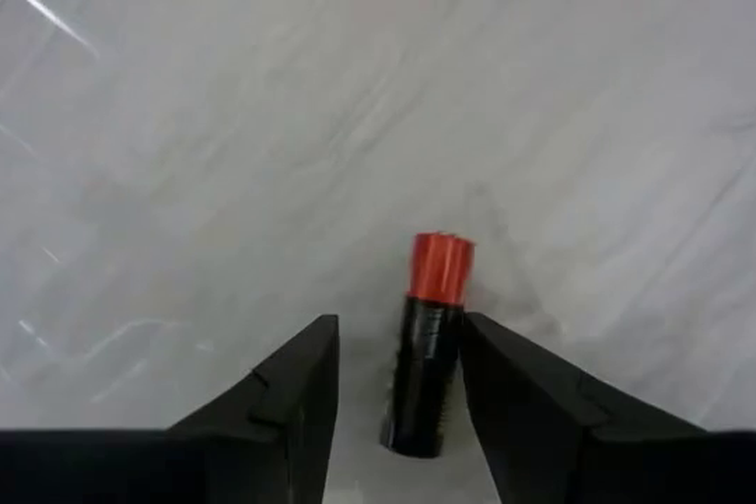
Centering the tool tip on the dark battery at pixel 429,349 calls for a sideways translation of 0.6 centimetres to the right.
